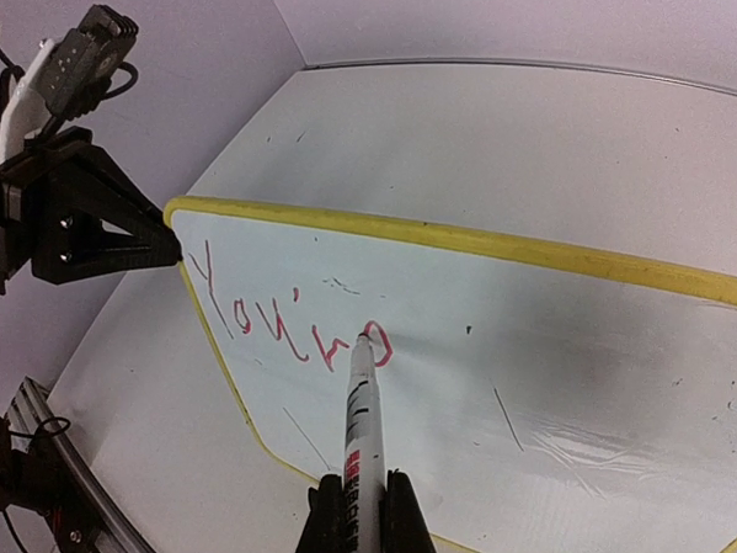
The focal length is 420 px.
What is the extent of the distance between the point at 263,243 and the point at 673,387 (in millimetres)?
157

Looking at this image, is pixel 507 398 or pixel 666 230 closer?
pixel 507 398

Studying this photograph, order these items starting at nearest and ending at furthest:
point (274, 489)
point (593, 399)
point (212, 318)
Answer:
point (593, 399)
point (212, 318)
point (274, 489)

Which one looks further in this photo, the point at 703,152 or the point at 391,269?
the point at 703,152

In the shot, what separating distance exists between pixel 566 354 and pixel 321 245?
9.1 centimetres

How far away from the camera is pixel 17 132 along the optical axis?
0.151m

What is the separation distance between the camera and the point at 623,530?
0.461 feet

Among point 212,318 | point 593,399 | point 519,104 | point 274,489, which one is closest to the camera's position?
point 593,399

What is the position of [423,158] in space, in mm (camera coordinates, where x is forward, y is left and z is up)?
(465, -63, 133)

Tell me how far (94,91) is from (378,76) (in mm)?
521

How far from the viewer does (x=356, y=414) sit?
0.408ft

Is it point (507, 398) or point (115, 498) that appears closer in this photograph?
point (507, 398)

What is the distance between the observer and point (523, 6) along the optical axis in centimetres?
46.8

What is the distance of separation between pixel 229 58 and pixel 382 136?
0.332 meters

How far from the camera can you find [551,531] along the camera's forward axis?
16.8 cm

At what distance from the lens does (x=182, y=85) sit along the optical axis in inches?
22.55

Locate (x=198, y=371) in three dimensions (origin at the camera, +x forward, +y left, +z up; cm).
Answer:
(40.4, 17.4, -9.7)

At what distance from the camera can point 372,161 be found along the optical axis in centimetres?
49.2

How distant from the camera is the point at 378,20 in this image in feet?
1.981

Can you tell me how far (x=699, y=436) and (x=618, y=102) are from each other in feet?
1.447

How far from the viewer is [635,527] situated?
0.136m

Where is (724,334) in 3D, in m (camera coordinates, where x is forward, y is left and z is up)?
(0.085, -0.095, -0.015)

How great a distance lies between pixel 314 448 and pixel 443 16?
1.951 ft
